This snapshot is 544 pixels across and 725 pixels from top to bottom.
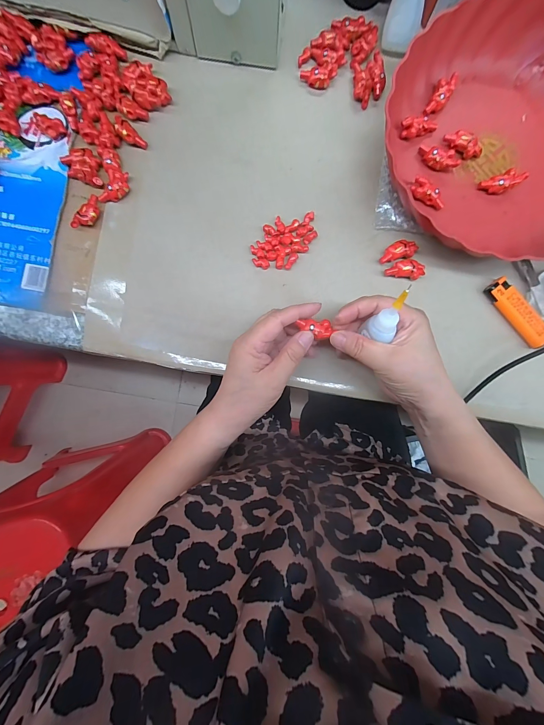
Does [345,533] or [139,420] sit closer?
[345,533]

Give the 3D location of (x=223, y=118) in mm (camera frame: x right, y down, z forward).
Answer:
(-52, -262, 318)

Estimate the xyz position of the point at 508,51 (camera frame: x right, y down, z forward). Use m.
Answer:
(0.246, -0.323, 0.312)

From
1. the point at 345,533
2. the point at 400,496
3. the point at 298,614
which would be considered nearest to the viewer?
the point at 298,614

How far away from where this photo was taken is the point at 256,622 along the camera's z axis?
13.6 cm

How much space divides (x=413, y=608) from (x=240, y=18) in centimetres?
49.5

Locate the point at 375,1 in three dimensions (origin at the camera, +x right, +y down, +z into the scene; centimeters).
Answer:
(11.4, -39.6, 32.7)

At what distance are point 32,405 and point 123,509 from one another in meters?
0.973

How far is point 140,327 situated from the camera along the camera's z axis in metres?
0.306

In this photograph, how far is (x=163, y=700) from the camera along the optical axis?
12.6 centimetres

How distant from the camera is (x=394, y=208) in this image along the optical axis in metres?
0.316

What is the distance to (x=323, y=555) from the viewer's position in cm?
17.1

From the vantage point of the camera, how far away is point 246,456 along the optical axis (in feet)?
1.379

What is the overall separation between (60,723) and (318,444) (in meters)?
0.325

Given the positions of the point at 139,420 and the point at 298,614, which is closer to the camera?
the point at 298,614

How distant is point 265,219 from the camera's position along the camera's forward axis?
1.031 ft

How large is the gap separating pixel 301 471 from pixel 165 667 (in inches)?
5.14

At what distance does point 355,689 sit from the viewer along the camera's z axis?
0.120m

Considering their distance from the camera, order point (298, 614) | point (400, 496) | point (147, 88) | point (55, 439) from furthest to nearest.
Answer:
point (55, 439) > point (147, 88) > point (400, 496) > point (298, 614)

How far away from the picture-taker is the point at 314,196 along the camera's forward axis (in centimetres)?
31.9

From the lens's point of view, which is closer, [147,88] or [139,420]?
[147,88]

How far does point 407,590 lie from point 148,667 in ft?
0.424

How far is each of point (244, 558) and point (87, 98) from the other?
1.458ft
